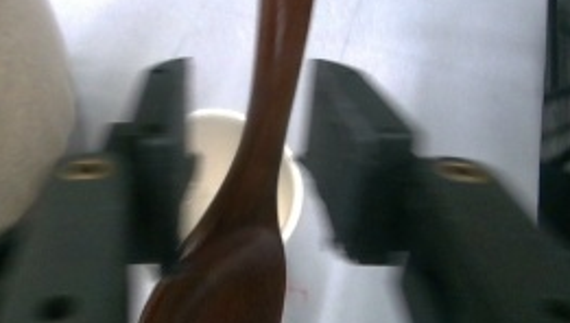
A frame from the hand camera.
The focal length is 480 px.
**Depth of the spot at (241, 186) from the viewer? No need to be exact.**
10 cm

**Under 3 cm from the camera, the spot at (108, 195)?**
no

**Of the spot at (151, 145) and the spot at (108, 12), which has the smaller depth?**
the spot at (151, 145)

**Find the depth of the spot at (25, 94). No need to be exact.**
16 cm

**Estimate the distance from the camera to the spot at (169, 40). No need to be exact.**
28 cm

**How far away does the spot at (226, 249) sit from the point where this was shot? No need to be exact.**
10 cm

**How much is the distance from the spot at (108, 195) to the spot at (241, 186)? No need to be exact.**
4 cm

